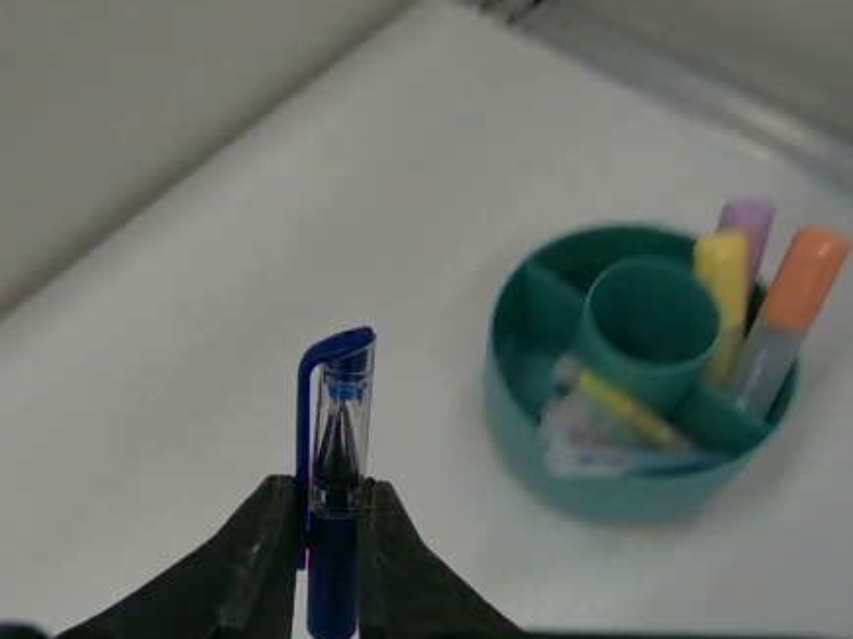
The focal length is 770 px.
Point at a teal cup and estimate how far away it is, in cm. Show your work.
Location: (646, 336)
Opposite edges: (591, 287), (705, 361)
Apparent size = √((705 − 591)² + (361 − 287)²) = 136 px
Real size ≈ 6.8 cm
Distance from the camera = focal length × real size ÷ apparent size = 770 × 6.8 ÷ 136 = 38.5 cm
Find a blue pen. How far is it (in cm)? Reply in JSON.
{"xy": [332, 469], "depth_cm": 13.5}
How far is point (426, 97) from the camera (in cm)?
59.2
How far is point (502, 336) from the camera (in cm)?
42.0
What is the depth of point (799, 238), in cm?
34.3
